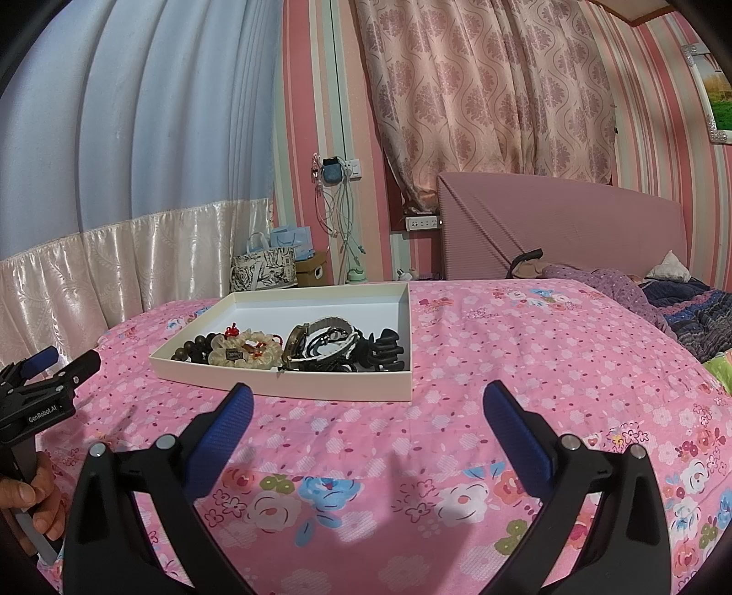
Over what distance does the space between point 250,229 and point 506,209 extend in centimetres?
112.7

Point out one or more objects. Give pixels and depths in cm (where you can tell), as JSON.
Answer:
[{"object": "watch", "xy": [300, 343], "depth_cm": 28.9}, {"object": "shallow white box", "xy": [293, 382], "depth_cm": 24.9}, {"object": "bedspread", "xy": [526, 366], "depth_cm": 25.7}, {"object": "pink headboard", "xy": [558, 228], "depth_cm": 108.1}, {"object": "dark wooden bead bracelet", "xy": [195, 346]}, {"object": "cream scrunchie", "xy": [250, 347], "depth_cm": 30.2}]

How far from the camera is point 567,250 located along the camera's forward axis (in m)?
1.088

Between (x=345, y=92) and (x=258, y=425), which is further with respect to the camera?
(x=345, y=92)

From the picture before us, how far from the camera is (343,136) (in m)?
1.135

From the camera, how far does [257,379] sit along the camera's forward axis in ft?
0.836

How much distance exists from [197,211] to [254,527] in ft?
2.724

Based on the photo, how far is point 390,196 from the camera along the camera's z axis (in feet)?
4.000

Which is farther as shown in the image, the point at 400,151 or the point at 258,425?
the point at 400,151

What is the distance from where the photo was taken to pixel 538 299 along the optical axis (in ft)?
1.310

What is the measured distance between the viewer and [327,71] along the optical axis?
1.016 meters

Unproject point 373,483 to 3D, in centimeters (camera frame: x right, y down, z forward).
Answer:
(0.4, 12.4, 16.3)

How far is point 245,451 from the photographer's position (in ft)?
0.626

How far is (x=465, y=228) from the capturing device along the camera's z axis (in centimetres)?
112.4

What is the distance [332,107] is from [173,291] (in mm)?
1041

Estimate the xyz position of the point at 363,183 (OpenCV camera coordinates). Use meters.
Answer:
(-0.012, -0.530, 1.205)

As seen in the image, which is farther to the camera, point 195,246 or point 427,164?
point 427,164

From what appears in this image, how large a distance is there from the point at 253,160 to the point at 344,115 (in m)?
0.460
